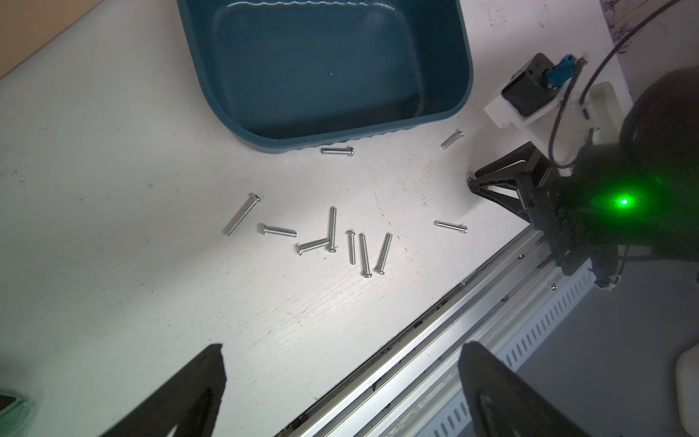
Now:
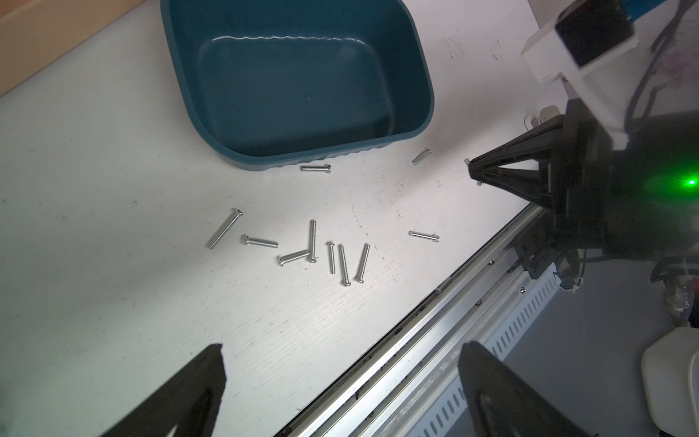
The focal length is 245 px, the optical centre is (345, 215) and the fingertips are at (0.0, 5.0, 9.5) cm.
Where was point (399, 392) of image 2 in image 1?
[417, 385]
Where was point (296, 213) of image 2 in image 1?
[316, 199]
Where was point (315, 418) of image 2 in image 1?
[332, 407]
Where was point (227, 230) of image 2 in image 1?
[244, 216]
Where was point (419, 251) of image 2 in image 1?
[444, 242]
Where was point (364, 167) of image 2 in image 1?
[389, 150]
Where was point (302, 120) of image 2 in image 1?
[323, 97]
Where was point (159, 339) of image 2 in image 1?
[178, 324]
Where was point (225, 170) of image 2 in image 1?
[243, 152]
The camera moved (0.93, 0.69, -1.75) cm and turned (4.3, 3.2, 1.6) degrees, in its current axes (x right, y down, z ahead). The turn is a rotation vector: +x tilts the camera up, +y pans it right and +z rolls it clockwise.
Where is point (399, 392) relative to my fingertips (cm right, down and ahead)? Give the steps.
Match in image 1: (417, 385)
Lens distortion: small
Without the rotation = (417, 385) rotated by (-4.3, -3.2, -1.6) degrees = (411, 409)
Disparity in y = 409 - 392 = 17 px
Pixels from centre = 409 - 215 = 194 px
Depth = (focal length × move down - pixels from centre × move ahead) / disparity = (245 × 0.69 - 194 × (-1.75)) / 17 = (169.05 - (-339.5)) / 17 = 508.55 / 17 = 29.9 cm
Right of the camera ≈ 6.6 cm
Down from the camera ≈ 20.2 cm
Offset = (right, down, depth) - fingertips = (6.6, 20.2, 29.9) - (0.0, 5.0, 9.5) = (6.6, 15.2, 20.4) cm
Between the fingers? no
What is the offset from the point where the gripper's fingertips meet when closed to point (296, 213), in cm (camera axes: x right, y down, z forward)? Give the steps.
Match in image 1: (316, 199)
Lens distortion: small
Without the rotation = (316, 199) rotated by (-4.3, -3.2, -1.6) degrees = (302, 218)
Disparity in x = 302 - 296 = 6 px, too small to triangulate
Estimated depth ≈ 26.9 cm
Right of the camera = (x - centre x) × depth / focal length = (296 - 345) × 26.9 / 245 = -5.4 cm
Down from the camera = (y - centre y) × depth / focal length = (213 - 215) × 26.9 / 245 = -0.2 cm
Offset = (right, down, depth) - fingertips = (-5.4, -0.2, 26.9) - (0.0, 5.0, 9.5) = (-5.4, -5.2, 17.4) cm
Between the fingers? no
